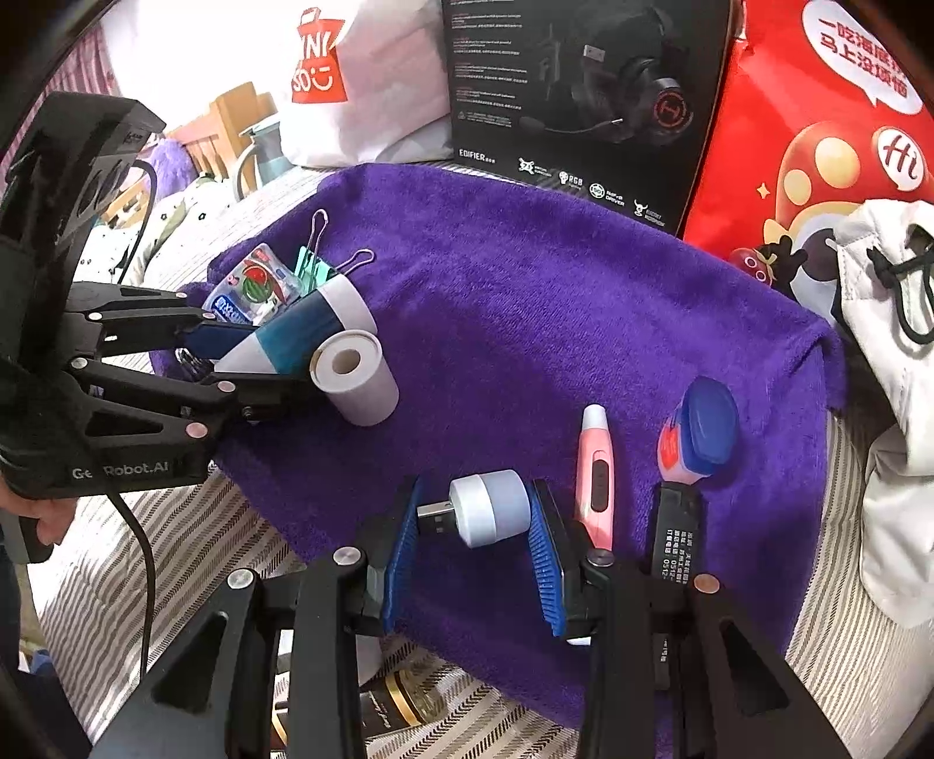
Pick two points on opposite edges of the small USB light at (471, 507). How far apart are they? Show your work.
Physical span ≈ 2.2 cm
Edges: (464, 477), (481, 545)
Span in the image = √((481 - 464)² + (545 - 477)²) = 70 px
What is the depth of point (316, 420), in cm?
15.1
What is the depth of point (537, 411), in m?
0.15
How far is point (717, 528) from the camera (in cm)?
11.3
